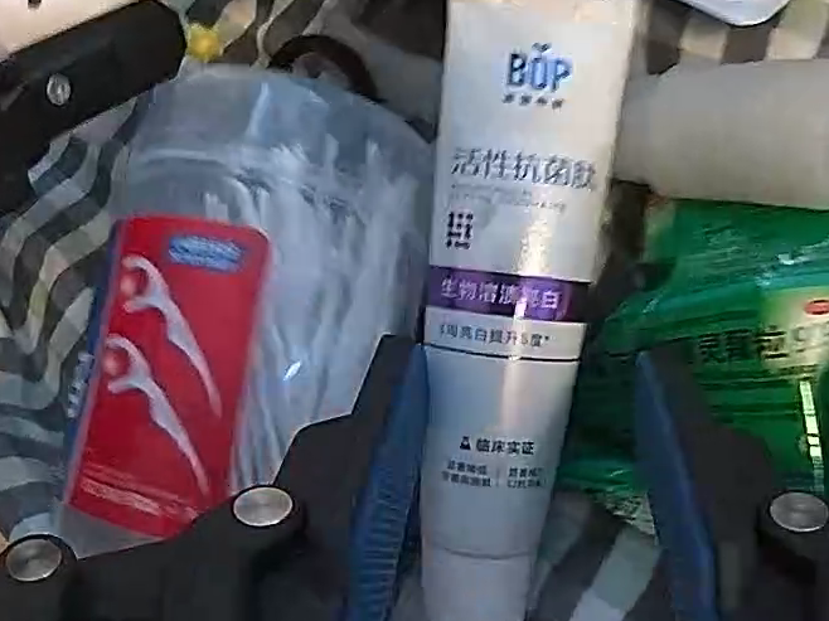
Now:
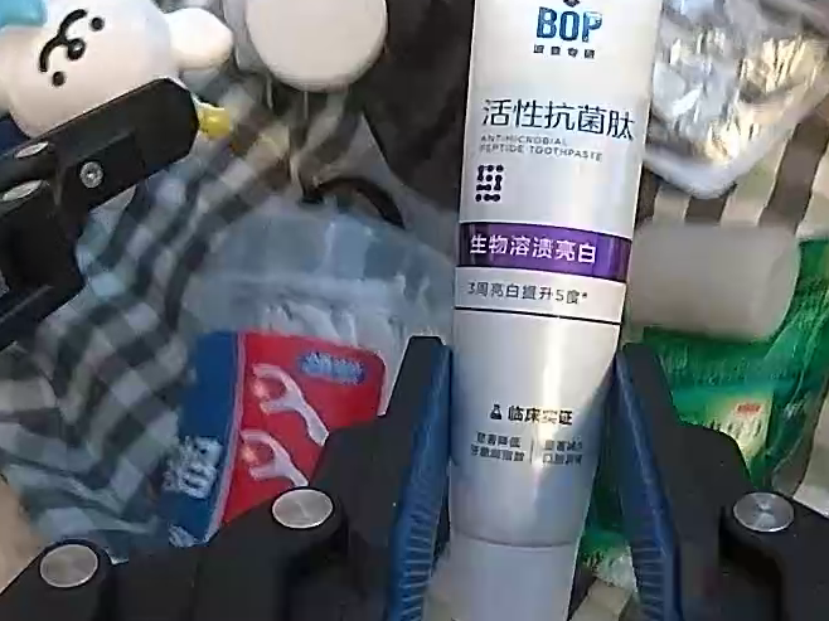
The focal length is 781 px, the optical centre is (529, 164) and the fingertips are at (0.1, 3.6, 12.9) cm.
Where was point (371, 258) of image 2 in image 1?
[343, 138]
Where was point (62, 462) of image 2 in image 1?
[17, 400]
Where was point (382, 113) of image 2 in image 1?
out of view
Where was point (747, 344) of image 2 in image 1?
[812, 215]
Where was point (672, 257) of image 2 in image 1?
[708, 111]
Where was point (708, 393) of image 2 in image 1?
[767, 287]
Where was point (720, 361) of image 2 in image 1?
[779, 241]
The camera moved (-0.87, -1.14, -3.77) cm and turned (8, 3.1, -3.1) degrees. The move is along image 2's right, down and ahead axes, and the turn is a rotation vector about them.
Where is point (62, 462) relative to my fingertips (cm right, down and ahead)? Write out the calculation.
Same point in image 1: (17, 400)
Lens distortion: too large to triangulate
Depth by eye: about 17.7 cm
Right of the camera: about -13.0 cm
Down from the camera: about 8.3 cm
Offset = (right, down, depth) - fingertips = (-13.0, 8.3, 17.7) - (0.1, 3.6, 12.9) = (-13.1, 4.7, 4.8) cm
Between the fingers? no
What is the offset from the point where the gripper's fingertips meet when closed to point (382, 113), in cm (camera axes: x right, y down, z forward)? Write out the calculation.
Same point in image 1: out of view, so can't triangulate
Depth by eye: about 17.8 cm
Right of the camera = (x - centre x) * depth / focal length = (382 - 529) * 17.8 / 781 = -3.4 cm
Down from the camera = (y - centre y) * depth / focal length = (113 - 164) * 17.8 / 781 = -1.2 cm
Offset = (right, down, depth) - fingertips = (-3.4, -1.2, 17.8) - (0.1, 3.6, 12.9) = (-3.5, -4.8, 4.9) cm
Between the fingers? no
